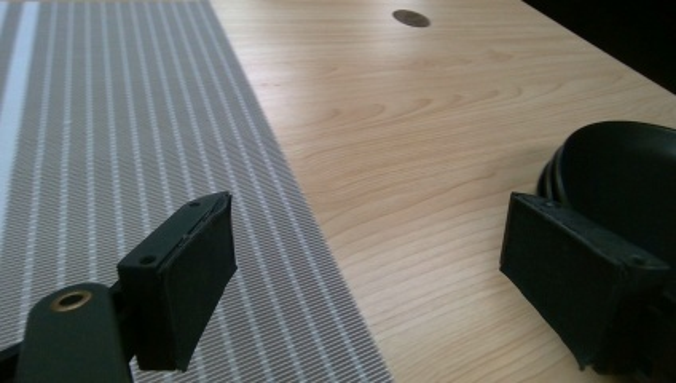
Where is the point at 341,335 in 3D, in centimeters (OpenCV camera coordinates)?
(0.2, 6.9, 16.6)

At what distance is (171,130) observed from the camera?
0.236 m

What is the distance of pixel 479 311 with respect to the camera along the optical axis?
18.7 cm

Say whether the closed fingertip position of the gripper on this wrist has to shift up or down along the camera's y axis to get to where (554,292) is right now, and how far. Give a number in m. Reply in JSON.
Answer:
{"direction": "down", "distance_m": 0.017}

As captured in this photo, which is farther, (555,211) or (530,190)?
(530,190)

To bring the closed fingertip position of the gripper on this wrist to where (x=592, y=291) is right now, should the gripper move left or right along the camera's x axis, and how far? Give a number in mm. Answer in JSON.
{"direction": "right", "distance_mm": 44}

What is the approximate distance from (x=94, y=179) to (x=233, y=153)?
80mm

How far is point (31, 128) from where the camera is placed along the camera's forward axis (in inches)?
8.49

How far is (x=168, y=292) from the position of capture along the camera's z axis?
0.220 feet

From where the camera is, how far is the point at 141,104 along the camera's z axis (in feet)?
0.811

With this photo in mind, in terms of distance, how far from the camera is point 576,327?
7.6 cm

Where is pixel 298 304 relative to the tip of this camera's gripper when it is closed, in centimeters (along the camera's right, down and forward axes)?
(-2.9, 4.8, 5.9)

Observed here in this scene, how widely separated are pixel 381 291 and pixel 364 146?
0.114 m

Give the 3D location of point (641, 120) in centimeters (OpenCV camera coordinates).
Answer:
(31.9, -7.5, 36.1)

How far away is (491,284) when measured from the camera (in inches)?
7.86

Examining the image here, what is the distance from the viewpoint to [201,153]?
0.742 ft

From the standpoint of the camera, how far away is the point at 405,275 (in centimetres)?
19.4

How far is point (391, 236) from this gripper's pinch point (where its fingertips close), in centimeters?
10.0

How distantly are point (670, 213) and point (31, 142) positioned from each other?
0.417 metres

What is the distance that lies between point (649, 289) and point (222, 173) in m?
0.205

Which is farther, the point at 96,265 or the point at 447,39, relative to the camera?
the point at 447,39

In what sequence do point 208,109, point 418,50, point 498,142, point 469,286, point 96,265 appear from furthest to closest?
point 418,50
point 498,142
point 208,109
point 469,286
point 96,265

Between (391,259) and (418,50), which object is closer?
(391,259)

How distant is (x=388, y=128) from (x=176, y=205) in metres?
0.166

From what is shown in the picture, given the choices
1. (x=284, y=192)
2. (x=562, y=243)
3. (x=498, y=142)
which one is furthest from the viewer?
(x=498, y=142)

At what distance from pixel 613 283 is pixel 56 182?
0.249 metres

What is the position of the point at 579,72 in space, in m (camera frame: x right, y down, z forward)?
(0.289, -0.143, 0.411)
